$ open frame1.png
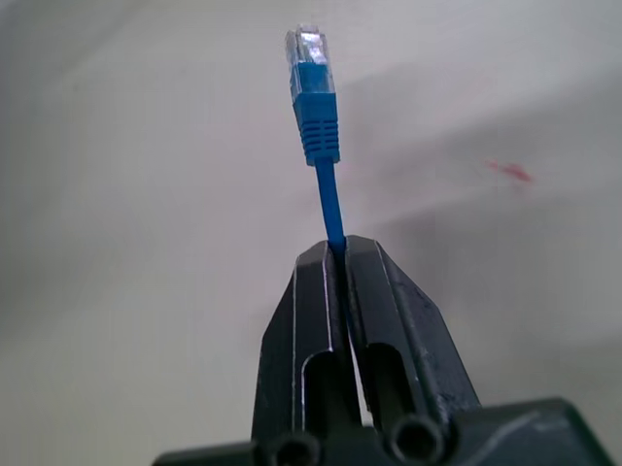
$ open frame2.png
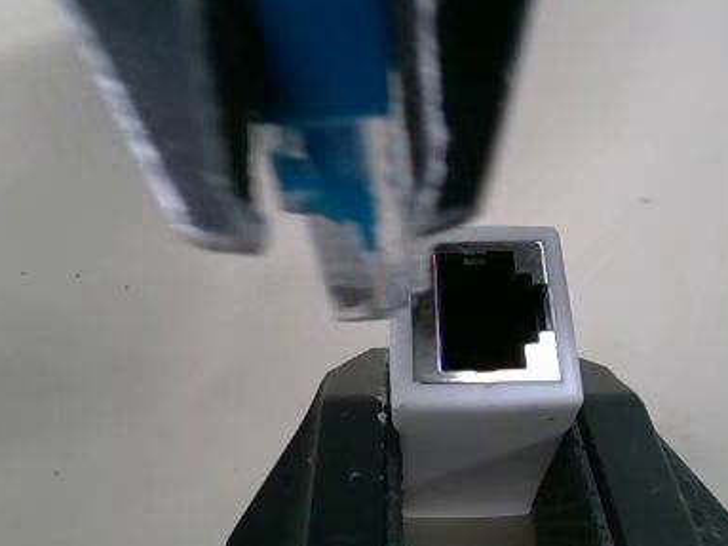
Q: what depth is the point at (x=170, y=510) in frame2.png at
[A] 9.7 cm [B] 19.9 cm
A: [A]
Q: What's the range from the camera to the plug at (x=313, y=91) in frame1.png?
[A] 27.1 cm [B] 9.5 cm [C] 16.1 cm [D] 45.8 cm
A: [B]
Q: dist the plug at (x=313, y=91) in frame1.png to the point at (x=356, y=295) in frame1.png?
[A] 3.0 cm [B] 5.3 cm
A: [B]
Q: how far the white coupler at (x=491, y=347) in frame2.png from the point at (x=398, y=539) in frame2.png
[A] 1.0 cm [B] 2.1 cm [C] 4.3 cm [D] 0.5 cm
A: [B]
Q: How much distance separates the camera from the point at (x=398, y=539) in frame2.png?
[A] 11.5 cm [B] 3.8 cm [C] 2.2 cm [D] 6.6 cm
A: [D]
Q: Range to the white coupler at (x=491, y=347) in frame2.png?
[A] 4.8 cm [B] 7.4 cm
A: [B]
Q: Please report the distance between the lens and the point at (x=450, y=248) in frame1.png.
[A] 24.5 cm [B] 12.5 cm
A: [B]
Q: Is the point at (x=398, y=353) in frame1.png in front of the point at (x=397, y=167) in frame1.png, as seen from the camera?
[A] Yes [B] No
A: [A]
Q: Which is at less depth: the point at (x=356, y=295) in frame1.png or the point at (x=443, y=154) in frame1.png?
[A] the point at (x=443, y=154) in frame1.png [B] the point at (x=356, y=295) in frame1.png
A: [B]
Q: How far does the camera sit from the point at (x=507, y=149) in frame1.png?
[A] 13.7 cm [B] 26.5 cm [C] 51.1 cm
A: [A]
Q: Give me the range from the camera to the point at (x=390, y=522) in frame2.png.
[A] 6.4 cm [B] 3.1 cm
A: [A]
